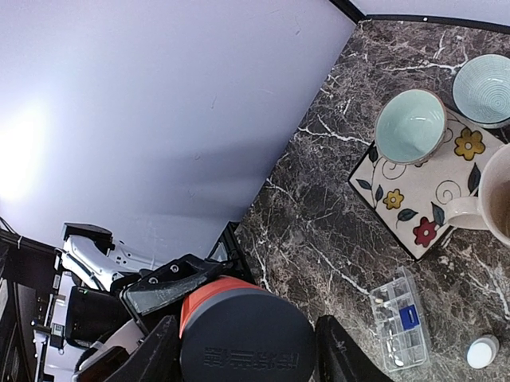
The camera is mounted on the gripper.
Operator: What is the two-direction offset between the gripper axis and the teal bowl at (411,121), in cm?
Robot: 24.8 centimeters to the right, then 3.1 centimeters up.
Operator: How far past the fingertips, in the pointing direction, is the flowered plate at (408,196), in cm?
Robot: 26.4 centimeters.
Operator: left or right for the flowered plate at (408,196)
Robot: Right.
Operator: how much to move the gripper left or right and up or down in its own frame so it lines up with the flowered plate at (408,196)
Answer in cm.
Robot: 24.2 centimeters to the right, then 7.7 centimeters down.
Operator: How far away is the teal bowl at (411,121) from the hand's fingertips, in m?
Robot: 0.395 meters.
